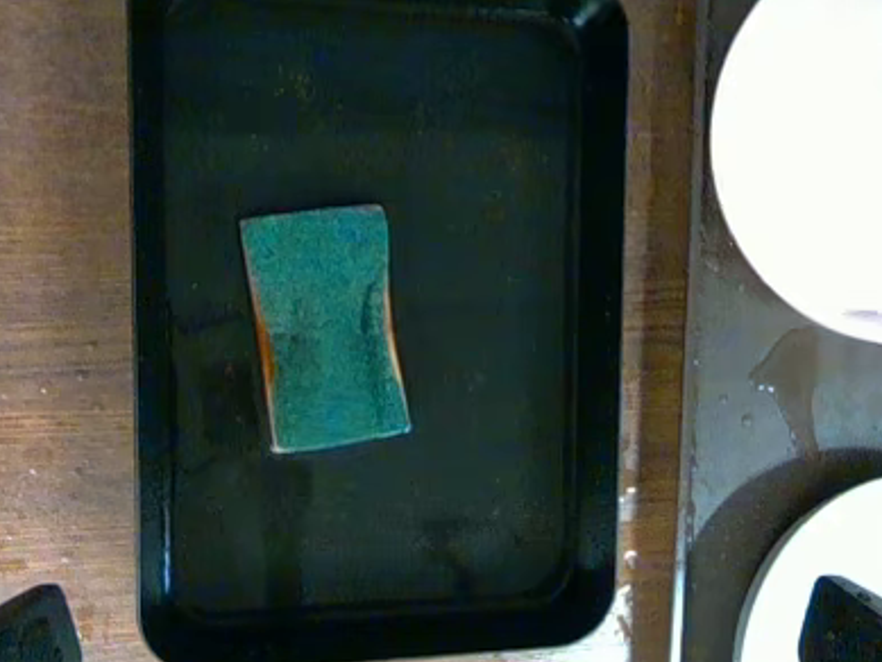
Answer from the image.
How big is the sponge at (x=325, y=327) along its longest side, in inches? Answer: 3.7 inches
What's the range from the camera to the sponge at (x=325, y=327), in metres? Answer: 0.287 metres
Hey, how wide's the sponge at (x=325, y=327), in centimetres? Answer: 5.3 centimetres
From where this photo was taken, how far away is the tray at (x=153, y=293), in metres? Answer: 0.294 metres
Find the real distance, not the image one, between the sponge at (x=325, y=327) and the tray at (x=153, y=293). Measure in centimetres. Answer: 7.2 centimetres
